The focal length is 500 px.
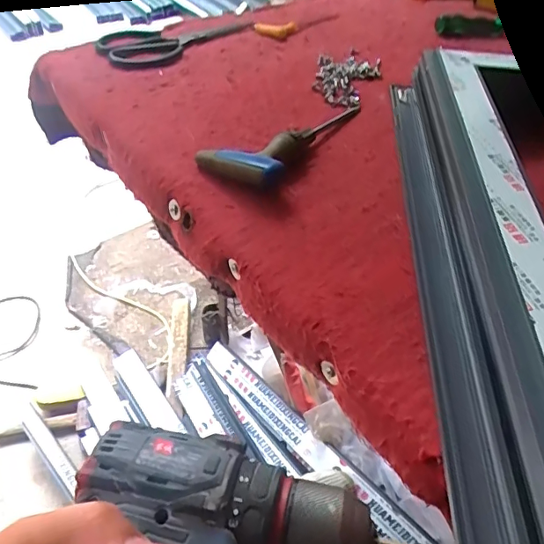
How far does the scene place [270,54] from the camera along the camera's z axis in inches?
26.96

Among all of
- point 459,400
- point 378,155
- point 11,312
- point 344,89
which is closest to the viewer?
point 459,400

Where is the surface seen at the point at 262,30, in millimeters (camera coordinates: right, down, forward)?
(-13, -345, 707)

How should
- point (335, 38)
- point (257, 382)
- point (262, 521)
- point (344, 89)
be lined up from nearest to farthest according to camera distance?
1. point (262, 521)
2. point (344, 89)
3. point (335, 38)
4. point (257, 382)

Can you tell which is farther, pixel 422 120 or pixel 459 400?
pixel 422 120

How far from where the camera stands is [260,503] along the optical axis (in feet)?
0.74

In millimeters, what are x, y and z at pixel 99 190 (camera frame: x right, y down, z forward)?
(-607, -287, 1748)

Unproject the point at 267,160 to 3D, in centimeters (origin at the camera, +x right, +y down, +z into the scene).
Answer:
(-0.4, -9.6, 42.5)

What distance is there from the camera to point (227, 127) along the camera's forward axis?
20.67 inches

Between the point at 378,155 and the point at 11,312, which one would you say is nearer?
the point at 378,155

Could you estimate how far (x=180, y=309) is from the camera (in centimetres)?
136.4

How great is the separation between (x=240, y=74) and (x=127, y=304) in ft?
3.04

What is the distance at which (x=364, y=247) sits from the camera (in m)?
0.40

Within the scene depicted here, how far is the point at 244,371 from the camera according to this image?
1.16 m

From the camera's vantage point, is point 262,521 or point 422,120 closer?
point 262,521

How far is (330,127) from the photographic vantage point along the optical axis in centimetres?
53.6

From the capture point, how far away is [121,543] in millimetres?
191

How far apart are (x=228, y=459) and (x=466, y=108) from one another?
371 millimetres

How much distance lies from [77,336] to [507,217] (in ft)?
4.01

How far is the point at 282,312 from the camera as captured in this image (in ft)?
1.19

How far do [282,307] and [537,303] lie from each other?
16.6cm

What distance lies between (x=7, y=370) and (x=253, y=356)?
24.70 inches

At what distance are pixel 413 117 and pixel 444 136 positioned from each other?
10.1 centimetres
